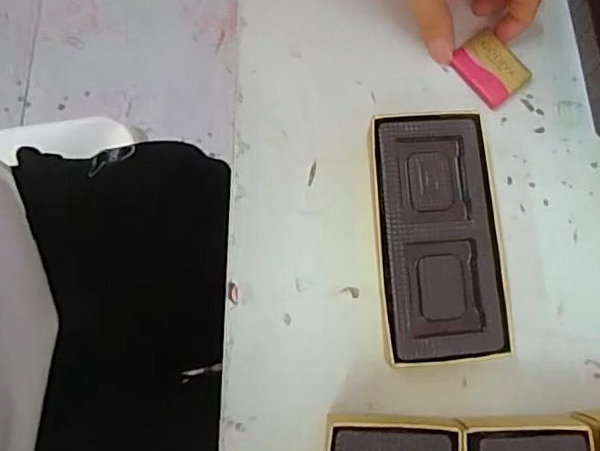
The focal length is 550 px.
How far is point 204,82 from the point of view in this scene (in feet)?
3.604

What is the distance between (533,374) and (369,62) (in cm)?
18.5

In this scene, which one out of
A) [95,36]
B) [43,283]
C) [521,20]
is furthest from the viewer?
[95,36]

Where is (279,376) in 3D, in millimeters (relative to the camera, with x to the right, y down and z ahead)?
(-7, 69, 275)

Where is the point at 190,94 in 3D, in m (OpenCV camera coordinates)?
(-0.211, -0.262, 1.102)

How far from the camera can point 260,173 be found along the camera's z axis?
0.288 metres

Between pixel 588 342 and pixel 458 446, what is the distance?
0.092 m

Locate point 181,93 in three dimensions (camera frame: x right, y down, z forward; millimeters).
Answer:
(-229, -263, 1103)

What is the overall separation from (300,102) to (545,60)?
5.77 inches

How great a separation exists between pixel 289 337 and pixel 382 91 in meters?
0.137

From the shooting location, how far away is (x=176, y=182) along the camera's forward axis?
20.37 inches

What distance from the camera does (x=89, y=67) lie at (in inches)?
43.04

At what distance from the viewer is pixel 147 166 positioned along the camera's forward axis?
1.709ft

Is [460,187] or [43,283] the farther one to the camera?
[43,283]

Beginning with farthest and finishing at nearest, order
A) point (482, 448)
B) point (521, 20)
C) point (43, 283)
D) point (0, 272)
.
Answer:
point (43, 283)
point (0, 272)
point (521, 20)
point (482, 448)

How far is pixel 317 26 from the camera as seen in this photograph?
30.1 cm

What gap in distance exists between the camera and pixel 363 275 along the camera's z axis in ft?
0.918

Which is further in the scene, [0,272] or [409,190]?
[0,272]

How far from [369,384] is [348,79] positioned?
0.516 ft

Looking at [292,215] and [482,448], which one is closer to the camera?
[482,448]

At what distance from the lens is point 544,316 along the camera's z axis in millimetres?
276

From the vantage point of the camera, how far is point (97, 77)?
3.587 feet

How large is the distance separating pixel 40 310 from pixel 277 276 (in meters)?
0.172
